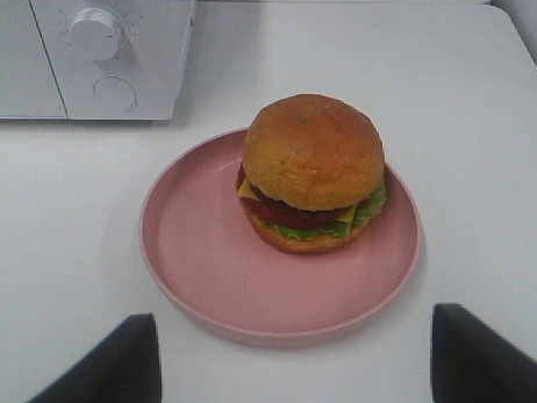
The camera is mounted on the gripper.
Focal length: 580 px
Scanning the picture left to right like English text, which would you reach first, the burger or the round button at [114, 93]?
1. the round button 2. the burger
-> 1. the round button
If a box is put right beside the burger on its right-hand side in the picture, is it horizontally closer to the round button at [114, 93] than the burger is?
1. no 2. yes
-> 1. no
Going from the bottom of the image toward the top, which do you get to later: the burger or the round button at [114, 93]?
1. the burger 2. the round button
-> 2. the round button
Taking image rows numbered from the top, is the row of the burger minus the row of the round button at [114, 93] negative or positive?
1. positive 2. negative
-> 1. positive
